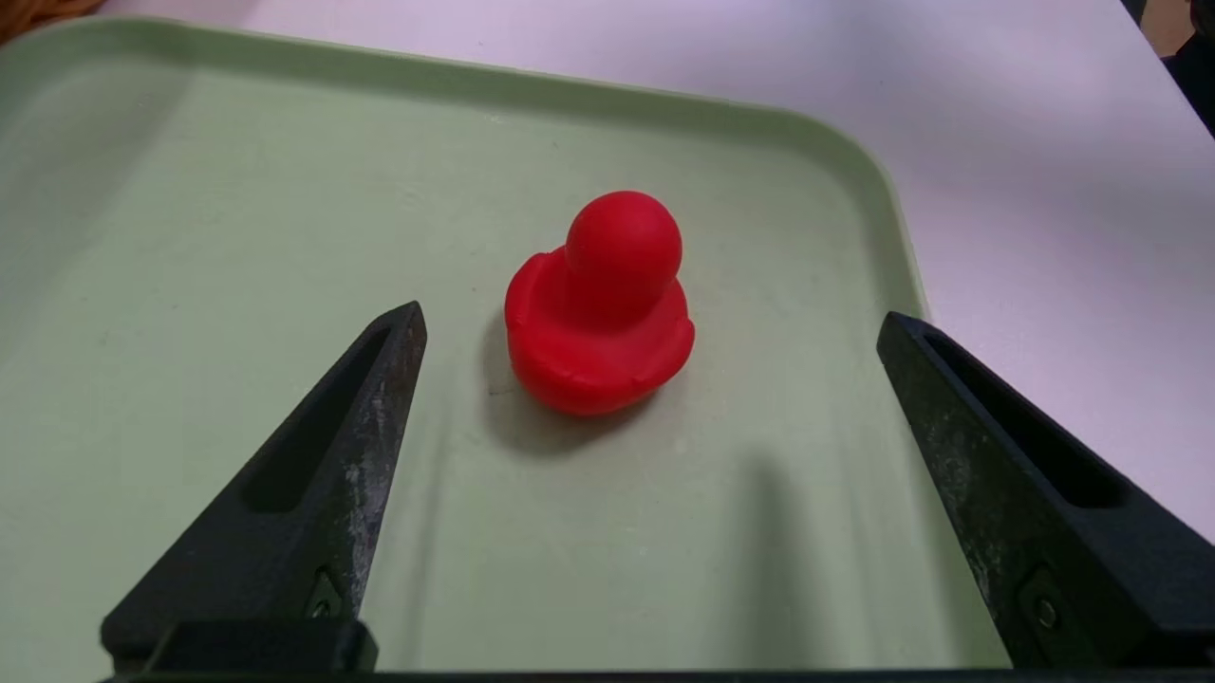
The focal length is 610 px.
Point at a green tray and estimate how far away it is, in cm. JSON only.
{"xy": [238, 238], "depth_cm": 16.6}
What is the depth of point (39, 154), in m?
0.171
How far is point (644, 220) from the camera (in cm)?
13.3
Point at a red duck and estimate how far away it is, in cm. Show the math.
Pixel: (600, 333)
Edges: (582, 210), (612, 412)
Span in the image = √((612 − 582)² + (412 − 210)²) = 204 px
Real span ≈ 4.6 cm
Distance = focal length × real span ÷ span in the image = 610 × 4.6 ÷ 204 = 13.8 cm
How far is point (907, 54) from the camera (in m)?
0.259
